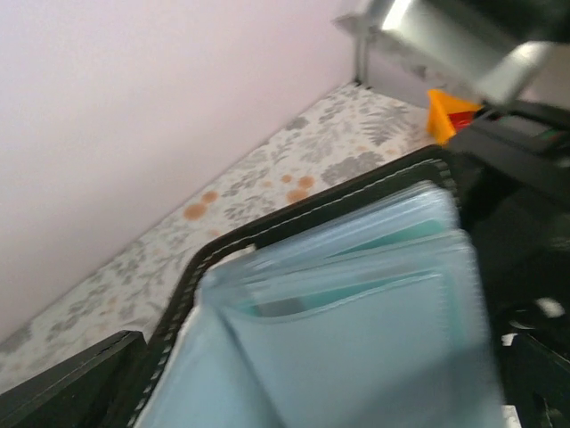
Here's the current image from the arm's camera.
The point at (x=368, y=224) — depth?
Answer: About 9.7 cm.
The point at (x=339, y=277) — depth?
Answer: About 9.1 cm.
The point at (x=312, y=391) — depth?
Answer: About 9.8 cm.
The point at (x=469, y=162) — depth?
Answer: About 11.0 cm.
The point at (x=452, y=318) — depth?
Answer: About 8.6 cm.
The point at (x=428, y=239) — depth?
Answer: About 8.5 cm.
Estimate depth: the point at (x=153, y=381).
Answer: Depth: 8.9 cm.
